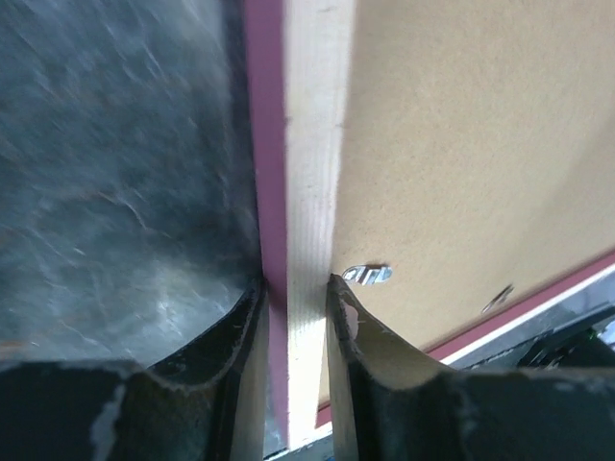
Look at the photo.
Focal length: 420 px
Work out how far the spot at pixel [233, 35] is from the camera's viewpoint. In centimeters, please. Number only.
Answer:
8.7
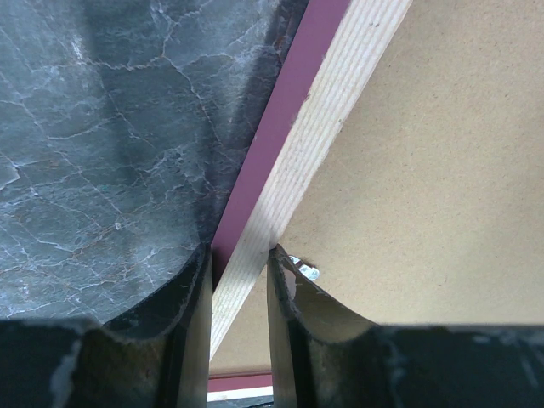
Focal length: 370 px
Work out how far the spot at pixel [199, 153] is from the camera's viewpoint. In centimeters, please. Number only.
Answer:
12.1
